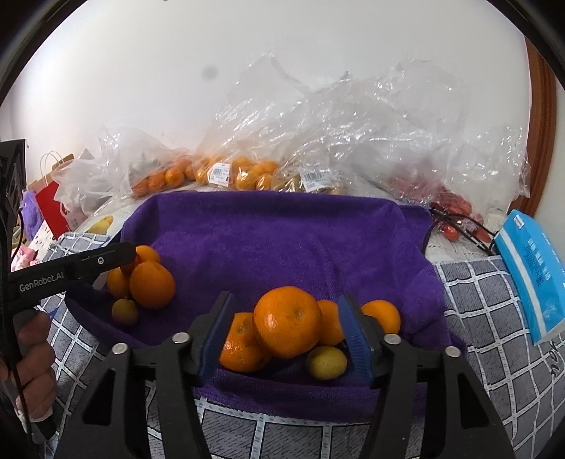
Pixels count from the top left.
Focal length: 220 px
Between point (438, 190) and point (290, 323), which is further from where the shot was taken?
Point (438, 190)

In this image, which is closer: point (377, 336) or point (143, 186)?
Point (377, 336)

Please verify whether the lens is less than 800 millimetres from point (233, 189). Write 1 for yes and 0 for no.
1

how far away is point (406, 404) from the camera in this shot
41 millimetres

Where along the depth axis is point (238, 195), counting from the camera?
260 millimetres

